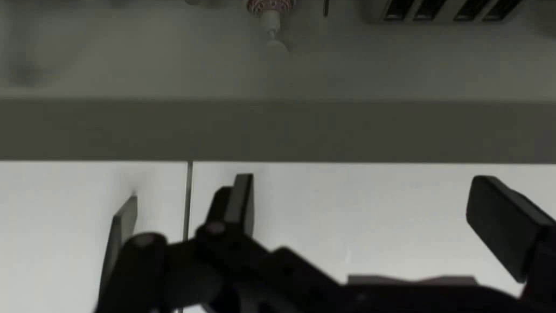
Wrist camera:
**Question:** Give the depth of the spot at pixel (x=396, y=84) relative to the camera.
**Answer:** Around 69.6 cm.

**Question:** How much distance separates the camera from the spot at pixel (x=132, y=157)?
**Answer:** I'd say 67.4 cm.

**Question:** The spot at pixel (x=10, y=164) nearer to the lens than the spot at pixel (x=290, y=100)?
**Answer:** Yes

